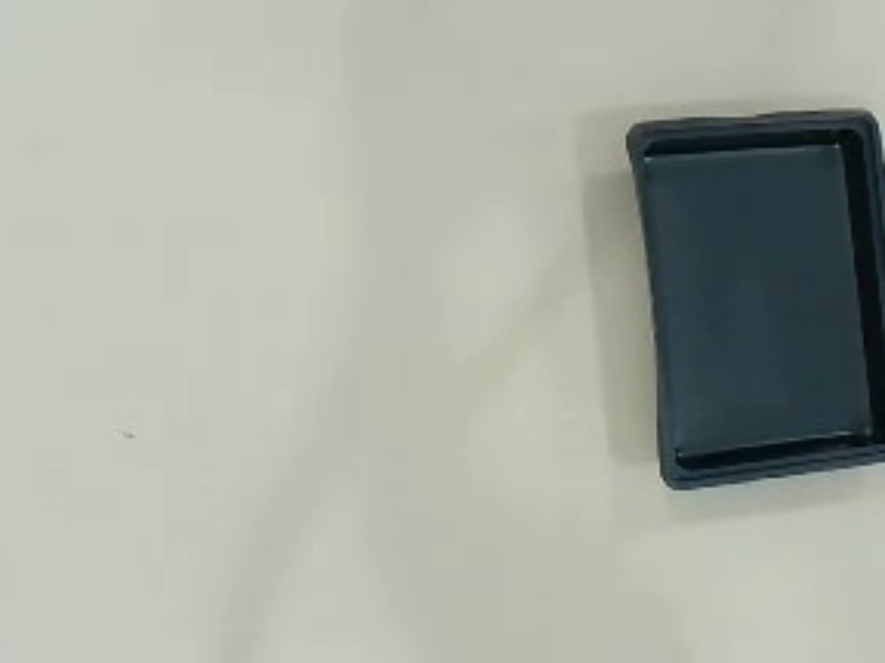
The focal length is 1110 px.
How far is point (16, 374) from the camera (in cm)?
54.7
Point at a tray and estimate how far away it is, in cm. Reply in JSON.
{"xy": [763, 208], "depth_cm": 59.8}
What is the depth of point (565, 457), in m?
0.592
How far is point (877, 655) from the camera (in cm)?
62.4
